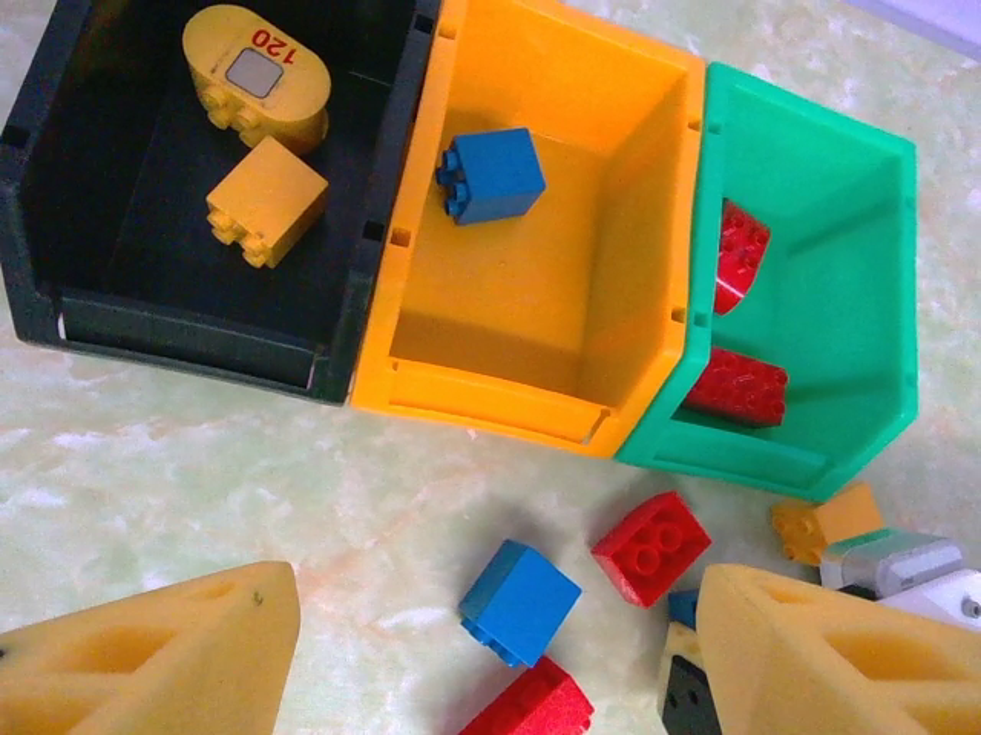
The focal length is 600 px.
The loose blue brick at (x=521, y=605), when compared with the black bin at (x=184, y=322) in the photo, sits on the right.
With the camera unmoved, the horizontal direction the red brick at (x=652, y=545) must move in to be centred is left.
Seen from the camera, the offset of the red brick at (x=652, y=545) from the green bin at (x=836, y=383) is 9.8 centimetres to the left, 7.7 centimetres down and 1.8 centimetres back.
The way the black bin at (x=184, y=322) must go, vertically in the frame, to land at the red brick at (x=652, y=545) is down.
Toward the black bin at (x=184, y=322), the loose blue brick at (x=521, y=605) must move in the image in this vertical direction: up.
